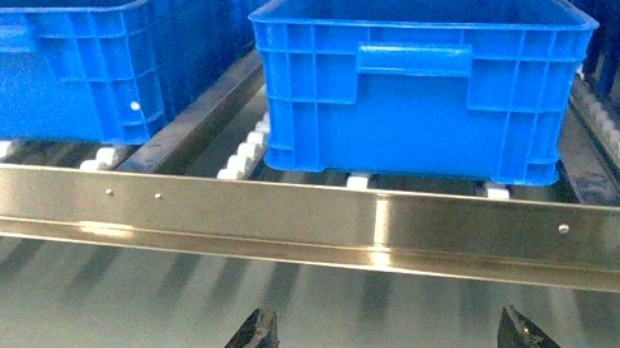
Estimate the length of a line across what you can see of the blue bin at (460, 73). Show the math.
Real size ≈ 29.1 cm
Endpoints: (263, 61), (571, 80)
Size in pixels = √((571 - 263)² + (80 - 61)²) = 309 px
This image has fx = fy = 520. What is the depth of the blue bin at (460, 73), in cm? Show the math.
Distance = focal length · real size / size in pixels = 520 · 29.1 / 309 = 49.0 cm
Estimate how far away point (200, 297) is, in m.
0.88
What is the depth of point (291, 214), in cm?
53.2
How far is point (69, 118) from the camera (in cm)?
61.8
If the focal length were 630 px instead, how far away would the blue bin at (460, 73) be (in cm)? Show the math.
Distance = focal length · real size / size in pixels = 630 · 29.1 / 309 = 59.3 cm
